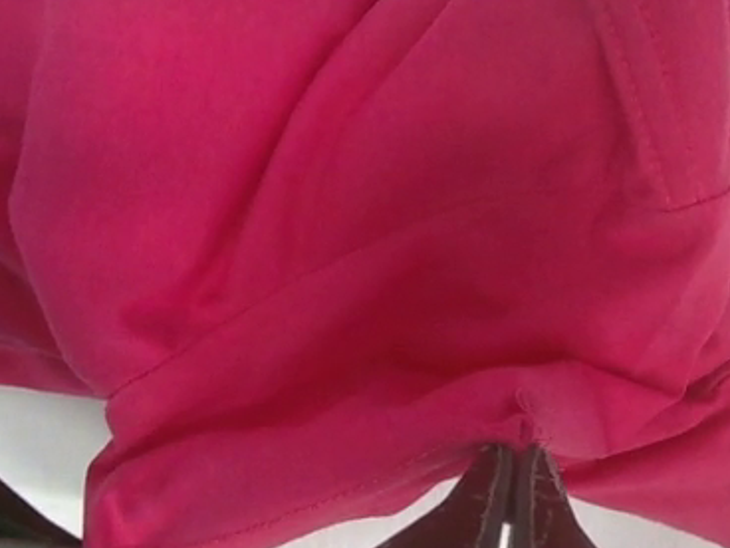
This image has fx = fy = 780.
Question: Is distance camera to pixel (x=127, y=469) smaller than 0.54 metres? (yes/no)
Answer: yes

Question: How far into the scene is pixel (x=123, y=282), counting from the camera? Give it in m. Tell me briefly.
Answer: Pixel (x=123, y=282) sits 0.249 metres from the camera.

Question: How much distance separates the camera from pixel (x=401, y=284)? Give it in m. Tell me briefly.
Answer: Along the camera's viewing axis, pixel (x=401, y=284) is 0.230 metres out.

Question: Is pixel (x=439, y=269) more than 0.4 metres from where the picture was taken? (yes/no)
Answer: no

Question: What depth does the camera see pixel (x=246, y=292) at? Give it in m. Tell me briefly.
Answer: Measured from the camera, pixel (x=246, y=292) is 0.248 metres away.

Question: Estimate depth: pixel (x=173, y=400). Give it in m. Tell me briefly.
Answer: The depth of pixel (x=173, y=400) is 0.240 metres.

